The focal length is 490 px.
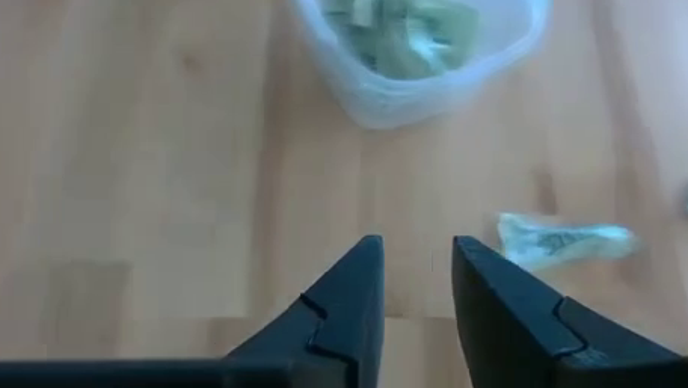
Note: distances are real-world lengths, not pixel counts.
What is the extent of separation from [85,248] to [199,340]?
56 mm

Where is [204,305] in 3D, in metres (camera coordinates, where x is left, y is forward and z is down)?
(0.052, 0.190, 0.042)

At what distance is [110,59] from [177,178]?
6.1cm

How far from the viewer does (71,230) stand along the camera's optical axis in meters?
0.194

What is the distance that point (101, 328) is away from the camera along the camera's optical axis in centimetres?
18.5

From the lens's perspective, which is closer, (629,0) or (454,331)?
(454,331)

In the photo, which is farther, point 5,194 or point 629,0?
point 629,0

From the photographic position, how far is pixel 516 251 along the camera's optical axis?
19.8 centimetres

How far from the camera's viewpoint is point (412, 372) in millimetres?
189

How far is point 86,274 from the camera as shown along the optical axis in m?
0.190

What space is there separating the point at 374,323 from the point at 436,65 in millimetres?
116

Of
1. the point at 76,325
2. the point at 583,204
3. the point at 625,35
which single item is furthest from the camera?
the point at 625,35

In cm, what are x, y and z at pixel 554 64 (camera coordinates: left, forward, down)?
(-10.4, 23.2, -6.4)

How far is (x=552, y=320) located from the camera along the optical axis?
0.067 m

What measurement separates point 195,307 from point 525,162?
0.151 m

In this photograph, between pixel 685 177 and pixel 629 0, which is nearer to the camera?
pixel 685 177

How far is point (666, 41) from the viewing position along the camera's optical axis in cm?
24.3

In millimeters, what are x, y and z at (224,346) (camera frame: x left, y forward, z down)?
(44, 187, 56)

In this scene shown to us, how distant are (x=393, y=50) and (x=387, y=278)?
0.290ft

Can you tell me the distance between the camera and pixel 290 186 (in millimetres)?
205

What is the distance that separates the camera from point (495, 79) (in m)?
0.228

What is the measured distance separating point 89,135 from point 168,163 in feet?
0.110

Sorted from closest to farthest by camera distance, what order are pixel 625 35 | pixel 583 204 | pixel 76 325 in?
pixel 76 325
pixel 583 204
pixel 625 35
